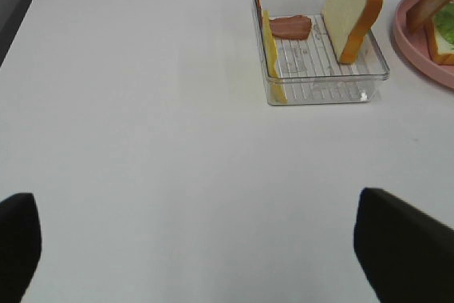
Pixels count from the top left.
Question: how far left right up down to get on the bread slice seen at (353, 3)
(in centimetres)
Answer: right: 19.2 and up: 2.8

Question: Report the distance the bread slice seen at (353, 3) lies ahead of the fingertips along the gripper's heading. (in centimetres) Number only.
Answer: 38.3

